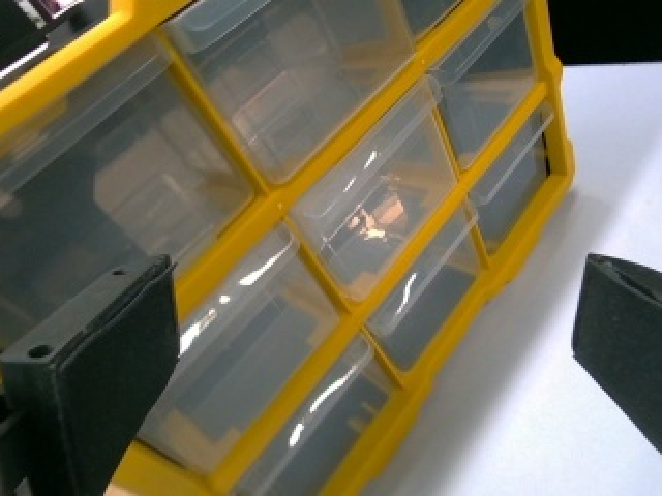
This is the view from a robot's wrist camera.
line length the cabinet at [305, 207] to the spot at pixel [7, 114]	12 cm.
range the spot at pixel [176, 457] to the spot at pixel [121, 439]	16 cm.
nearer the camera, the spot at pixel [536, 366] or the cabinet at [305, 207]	The cabinet at [305, 207].
